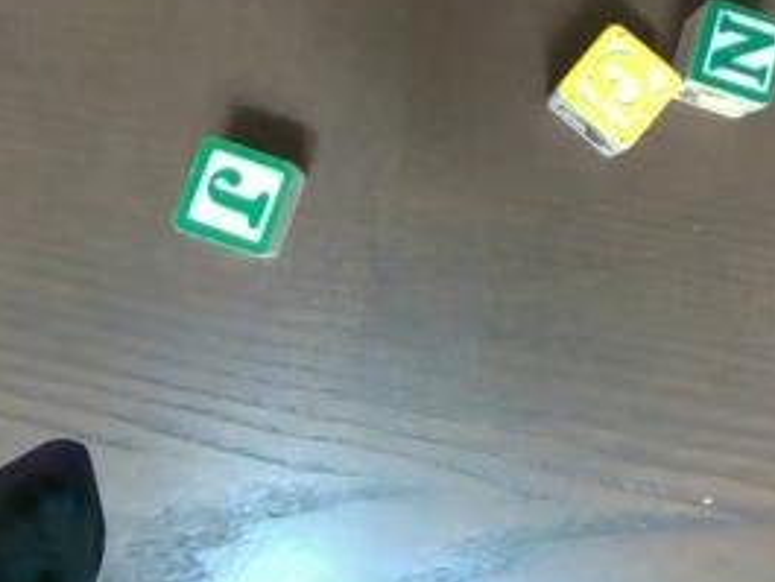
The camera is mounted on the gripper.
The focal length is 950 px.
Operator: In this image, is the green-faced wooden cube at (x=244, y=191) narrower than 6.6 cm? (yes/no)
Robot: Yes.
